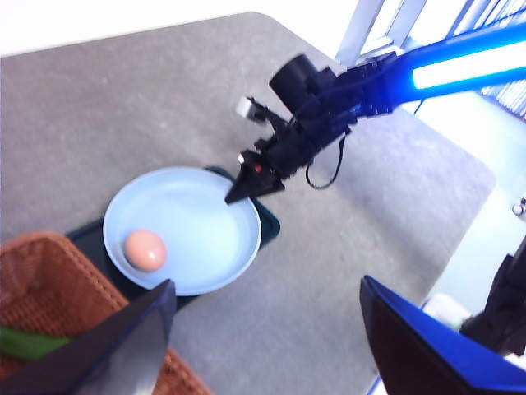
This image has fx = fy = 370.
Any idea how wide the egg near column 145, row 248 is, in centimetres? Answer in a sentence.
Edge to edge, the egg near column 145, row 248 spans 4.9 centimeters.
Distance from camera: which is greater, the egg near column 145, row 248 or the green vegetable near column 26, row 346? Answer in a sentence.
As for the egg near column 145, row 248 and the green vegetable near column 26, row 346, the farther away is the egg.
Using depth, how far is the green vegetable near column 26, row 346 from the egg near column 145, row 248, in centimetres? Answer in a sentence.
Measured point to point, the green vegetable near column 26, row 346 and the egg near column 145, row 248 are 14.8 centimeters apart.
